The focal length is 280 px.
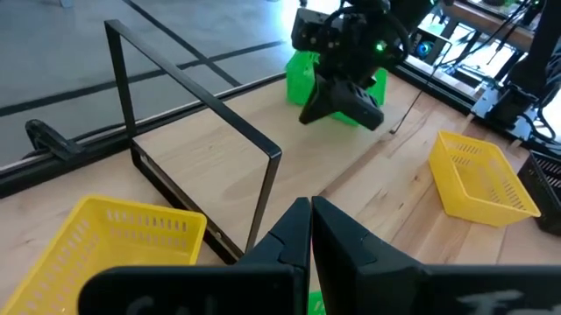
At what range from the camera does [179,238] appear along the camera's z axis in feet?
0.928

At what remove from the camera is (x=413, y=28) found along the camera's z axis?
298 millimetres

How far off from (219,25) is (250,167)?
2846 mm

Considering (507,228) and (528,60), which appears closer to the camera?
(507,228)

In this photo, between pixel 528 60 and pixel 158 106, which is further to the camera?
pixel 158 106

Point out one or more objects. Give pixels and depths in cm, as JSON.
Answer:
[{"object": "pale board", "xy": [202, 166], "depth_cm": 32.9}]

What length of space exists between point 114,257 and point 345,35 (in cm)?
32.7

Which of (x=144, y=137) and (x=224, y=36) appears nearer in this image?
(x=144, y=137)

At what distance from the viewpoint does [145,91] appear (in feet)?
6.009

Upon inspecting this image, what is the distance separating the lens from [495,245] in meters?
0.406

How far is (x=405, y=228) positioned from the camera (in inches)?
15.38

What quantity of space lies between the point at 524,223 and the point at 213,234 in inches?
19.28

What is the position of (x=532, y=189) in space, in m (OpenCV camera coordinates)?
(0.436, 0.051, 0.490)

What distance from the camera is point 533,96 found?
0.579 metres

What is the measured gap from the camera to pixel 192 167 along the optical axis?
32.6 cm

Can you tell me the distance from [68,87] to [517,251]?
2.166 metres

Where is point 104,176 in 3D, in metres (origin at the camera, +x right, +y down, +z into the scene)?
(-0.215, 0.019, 0.339)

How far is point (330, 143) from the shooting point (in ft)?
1.352
